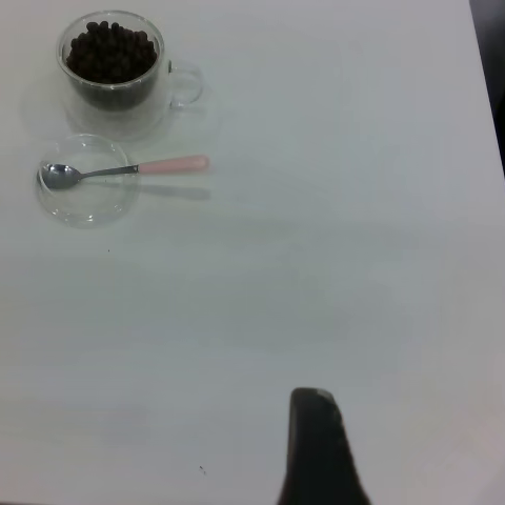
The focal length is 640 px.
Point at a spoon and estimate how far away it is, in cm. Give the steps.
Pixel: (59, 176)
Edges: (42, 176), (207, 167)
Span in pixels = √((207 − 42)² + (176 − 167)²) = 165 px
True span ≈ 14.3 cm
Distance = focal length × true span / span in pixels = 640 × 14.3 / 165 = 55.5 cm
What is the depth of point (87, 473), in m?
0.440
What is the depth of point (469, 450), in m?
0.454
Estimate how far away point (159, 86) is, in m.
0.604
